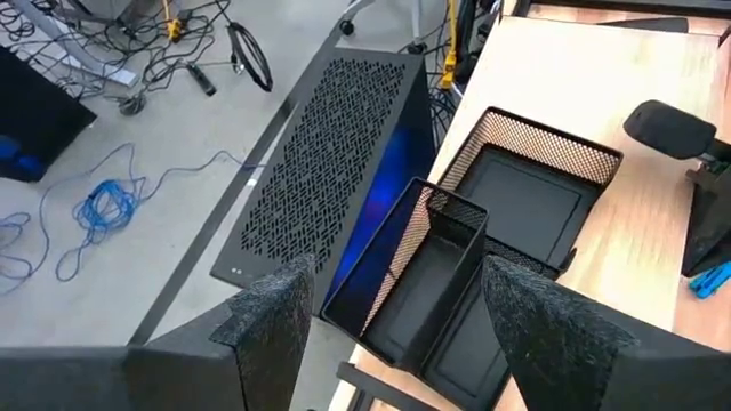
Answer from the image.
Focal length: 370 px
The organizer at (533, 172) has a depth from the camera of 32.0 cm.
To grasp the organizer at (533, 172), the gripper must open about 11.5 cm.
